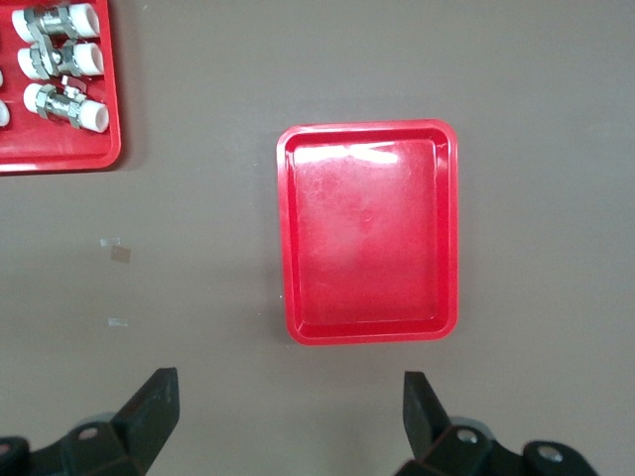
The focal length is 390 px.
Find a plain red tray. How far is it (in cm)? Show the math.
Location: (369, 195)
Edge pixels: (365, 123), (375, 341)
Span in the image = √((375 - 365)² + (341 - 123)²) = 218 px
Physical span ≈ 33.0 cm
Distance from the camera = focal length · physical span / span in the image = 390 · 33.0 / 218 = 59.0 cm
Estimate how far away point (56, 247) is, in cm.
60.5
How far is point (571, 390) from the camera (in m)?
0.635
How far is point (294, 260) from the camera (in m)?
0.589
